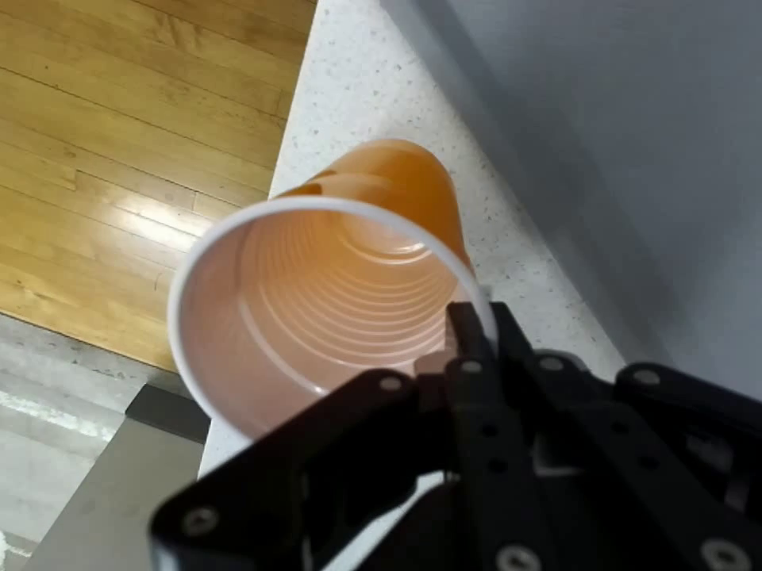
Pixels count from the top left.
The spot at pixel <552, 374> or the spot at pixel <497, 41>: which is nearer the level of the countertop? the spot at pixel <497, 41>
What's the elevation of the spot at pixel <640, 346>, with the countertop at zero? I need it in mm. approx. 16 mm
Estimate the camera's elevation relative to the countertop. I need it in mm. approx. 272 mm
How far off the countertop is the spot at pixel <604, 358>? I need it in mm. approx. 0 mm
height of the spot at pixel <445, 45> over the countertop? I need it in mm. approx. 16 mm
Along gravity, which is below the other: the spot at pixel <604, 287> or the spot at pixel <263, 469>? the spot at pixel <604, 287>
